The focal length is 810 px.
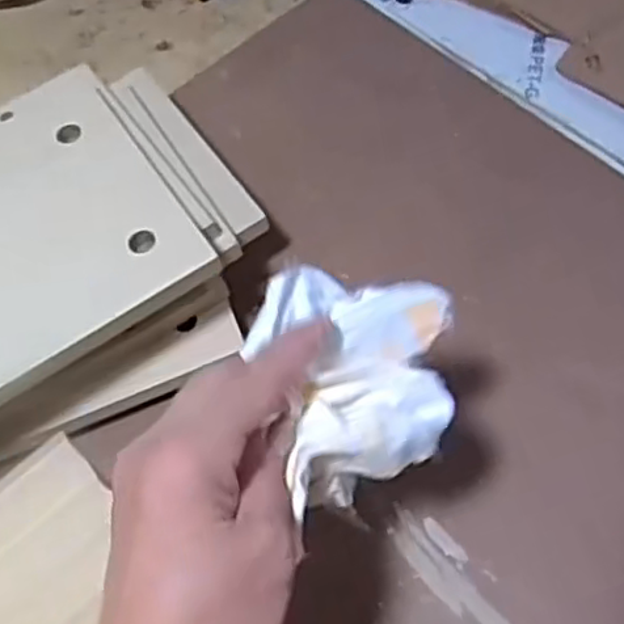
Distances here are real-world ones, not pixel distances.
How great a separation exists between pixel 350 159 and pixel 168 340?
18.7 cm

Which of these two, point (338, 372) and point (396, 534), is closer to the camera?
point (338, 372)

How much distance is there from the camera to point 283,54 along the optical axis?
643 mm

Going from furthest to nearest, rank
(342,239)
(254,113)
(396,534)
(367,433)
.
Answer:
(254,113)
(342,239)
(396,534)
(367,433)

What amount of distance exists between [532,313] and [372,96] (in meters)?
0.209

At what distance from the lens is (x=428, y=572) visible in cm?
44.5

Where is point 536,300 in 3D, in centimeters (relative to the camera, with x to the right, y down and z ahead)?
(14.2, -0.7, 50.7)

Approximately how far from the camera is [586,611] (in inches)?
16.99

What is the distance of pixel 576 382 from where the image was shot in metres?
0.488

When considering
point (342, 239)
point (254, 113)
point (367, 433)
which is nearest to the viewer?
point (367, 433)

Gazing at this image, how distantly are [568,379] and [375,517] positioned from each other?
14.4 centimetres

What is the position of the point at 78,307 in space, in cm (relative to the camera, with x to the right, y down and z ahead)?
(-12.3, -0.3, 43.6)

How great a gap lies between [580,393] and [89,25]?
50.2cm

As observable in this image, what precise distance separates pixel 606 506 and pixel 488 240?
0.177 m

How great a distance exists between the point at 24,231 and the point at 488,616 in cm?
32.9

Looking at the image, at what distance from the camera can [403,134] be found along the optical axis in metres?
0.574

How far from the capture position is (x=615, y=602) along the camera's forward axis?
1.428ft

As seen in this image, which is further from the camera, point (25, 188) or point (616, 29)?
point (616, 29)

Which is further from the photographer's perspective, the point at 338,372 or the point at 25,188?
the point at 25,188

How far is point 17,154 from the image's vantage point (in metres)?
0.489

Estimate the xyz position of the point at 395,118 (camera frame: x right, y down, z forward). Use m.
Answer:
(0.061, -0.141, 0.583)

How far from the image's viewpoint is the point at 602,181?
541mm

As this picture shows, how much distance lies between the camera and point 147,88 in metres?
0.561
